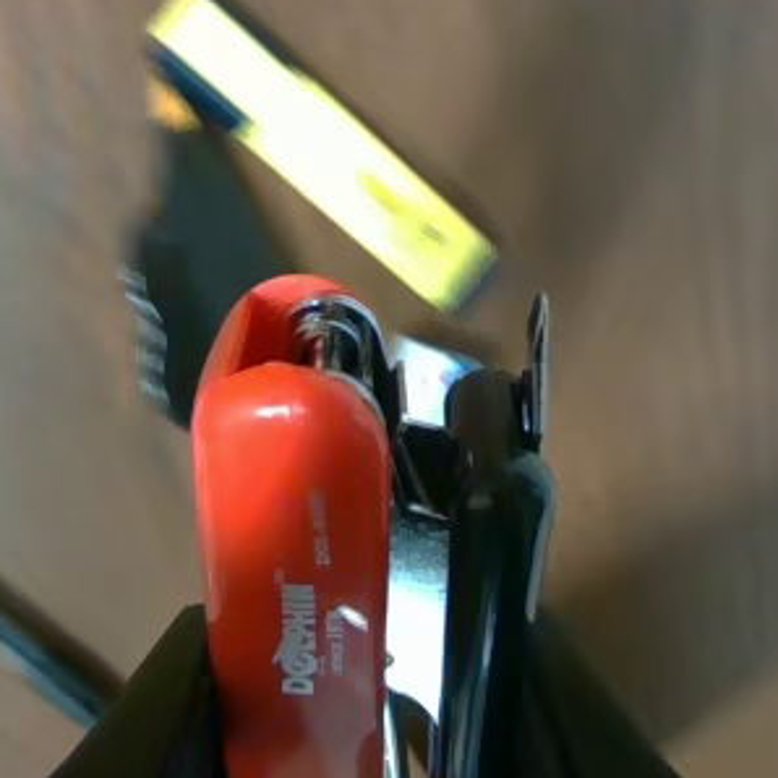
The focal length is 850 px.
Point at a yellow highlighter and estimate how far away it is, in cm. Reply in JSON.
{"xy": [241, 87], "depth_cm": 22.0}
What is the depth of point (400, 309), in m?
0.264
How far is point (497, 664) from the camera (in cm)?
7.3
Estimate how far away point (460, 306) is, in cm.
27.0
